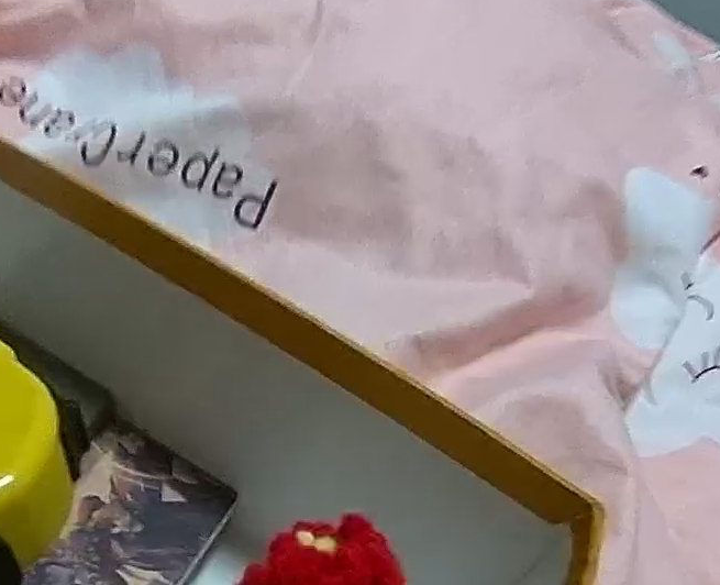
What is the distance between the camera and the spot at (110, 395)?
A. 28.7 cm B. 14.6 cm
=> A
Roughly how far is the picture booklet at pixel (136, 552) from the spot at (70, 91) in the actual scene?
A. 17.7 cm B. 26.5 cm
=> B
The spot at (635, 140) or the picture booklet at pixel (136, 552): which one is nearer the camera?
A. the picture booklet at pixel (136, 552) B. the spot at (635, 140)
=> A
How far from the camera would you say the spot at (694, 254) is?
A. 41.9 cm B. 27.1 cm C. 17.5 cm D. 11.3 cm
=> A
What distance separates the spot at (70, 91) from the camera?
A. 41.6 cm B. 101.1 cm C. 157.5 cm D. 64.9 cm
=> A
How far off is the spot at (26, 58) from whoever took this picture?
A. 41.9 cm B. 23.8 cm
=> A
